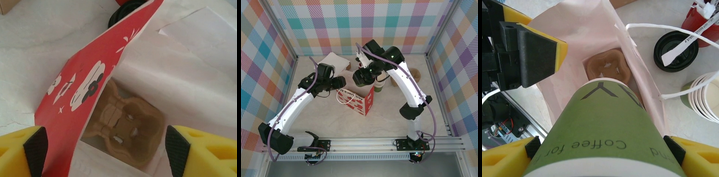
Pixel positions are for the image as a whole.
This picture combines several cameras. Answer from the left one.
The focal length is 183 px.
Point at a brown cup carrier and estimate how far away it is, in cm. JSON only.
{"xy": [124, 124], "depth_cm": 34.2}
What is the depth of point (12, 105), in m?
0.278
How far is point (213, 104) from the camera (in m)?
0.211
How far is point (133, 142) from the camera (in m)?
0.341
